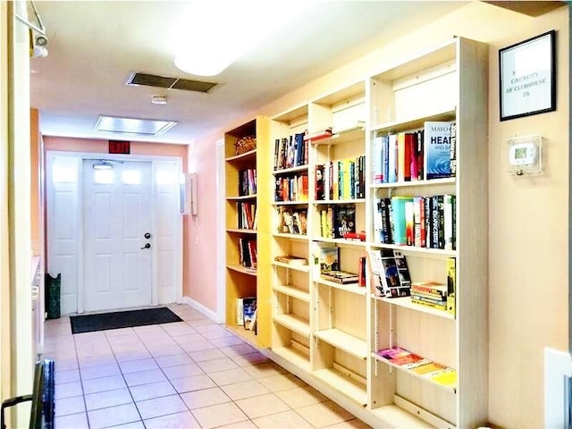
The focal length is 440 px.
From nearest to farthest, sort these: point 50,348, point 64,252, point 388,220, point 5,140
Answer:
1. point 5,140
2. point 388,220
3. point 50,348
4. point 64,252

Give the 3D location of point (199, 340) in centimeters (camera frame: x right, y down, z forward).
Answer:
(-89, 130, 450)

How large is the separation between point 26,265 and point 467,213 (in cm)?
177

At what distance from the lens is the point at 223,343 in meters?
4.41

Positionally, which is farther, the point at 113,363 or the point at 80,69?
the point at 113,363

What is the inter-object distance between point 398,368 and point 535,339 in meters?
0.76

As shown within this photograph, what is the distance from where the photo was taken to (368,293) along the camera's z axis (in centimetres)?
247

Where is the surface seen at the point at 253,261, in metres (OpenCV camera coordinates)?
(-0.30, 0.43, 3.99)

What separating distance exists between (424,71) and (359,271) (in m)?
1.23

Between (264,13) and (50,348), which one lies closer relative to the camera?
(264,13)

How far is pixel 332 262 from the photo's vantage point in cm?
310

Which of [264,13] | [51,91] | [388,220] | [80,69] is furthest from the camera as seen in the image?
[51,91]

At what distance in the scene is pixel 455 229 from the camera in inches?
77.2

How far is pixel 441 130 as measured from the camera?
2084mm

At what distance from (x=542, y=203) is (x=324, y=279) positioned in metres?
1.50

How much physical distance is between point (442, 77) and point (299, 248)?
1824 millimetres

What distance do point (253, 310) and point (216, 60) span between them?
8.12 feet

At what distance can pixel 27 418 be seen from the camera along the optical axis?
4.99 feet

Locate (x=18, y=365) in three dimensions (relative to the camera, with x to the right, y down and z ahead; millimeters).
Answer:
(-895, 507, 1463)

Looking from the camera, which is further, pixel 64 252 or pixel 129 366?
pixel 64 252

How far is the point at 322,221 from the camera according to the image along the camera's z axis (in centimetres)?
306

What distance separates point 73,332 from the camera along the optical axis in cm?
478

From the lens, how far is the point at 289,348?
3668 millimetres
